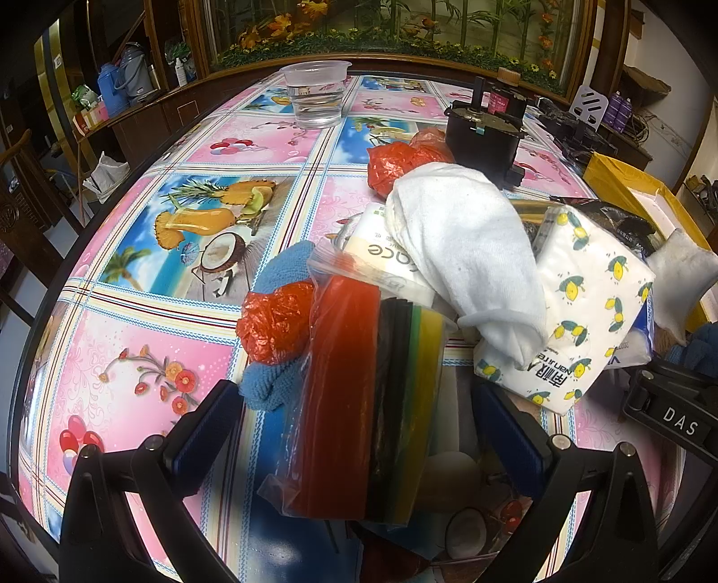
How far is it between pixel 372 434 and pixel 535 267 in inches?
2.88

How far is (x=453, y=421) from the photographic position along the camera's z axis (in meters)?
0.107

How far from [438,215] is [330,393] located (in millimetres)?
86

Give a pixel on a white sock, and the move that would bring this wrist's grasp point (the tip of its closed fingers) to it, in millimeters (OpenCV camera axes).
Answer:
(466, 251), offset (40, -53, -36)

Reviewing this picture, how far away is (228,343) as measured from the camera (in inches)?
4.92

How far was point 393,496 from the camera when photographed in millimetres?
73

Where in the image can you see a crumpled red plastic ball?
(276, 320)

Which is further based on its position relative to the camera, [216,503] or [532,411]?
[532,411]

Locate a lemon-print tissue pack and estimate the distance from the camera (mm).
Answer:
(583,305), 75 mm

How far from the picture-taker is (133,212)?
0.171 metres

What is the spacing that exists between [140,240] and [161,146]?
0.732 feet

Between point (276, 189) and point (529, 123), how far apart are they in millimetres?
458

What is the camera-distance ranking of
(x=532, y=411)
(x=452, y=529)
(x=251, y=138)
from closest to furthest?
(x=452, y=529), (x=532, y=411), (x=251, y=138)

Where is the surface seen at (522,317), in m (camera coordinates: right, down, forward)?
(0.050, 0.005, 0.073)

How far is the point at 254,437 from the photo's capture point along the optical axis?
0.102 m

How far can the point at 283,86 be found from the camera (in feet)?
1.196

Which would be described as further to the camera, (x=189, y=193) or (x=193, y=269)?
(x=189, y=193)

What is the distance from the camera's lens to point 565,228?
71mm

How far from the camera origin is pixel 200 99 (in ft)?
3.051

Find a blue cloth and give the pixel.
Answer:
(278, 278)

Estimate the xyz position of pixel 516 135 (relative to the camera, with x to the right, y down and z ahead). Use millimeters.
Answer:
(117, -122, 151)
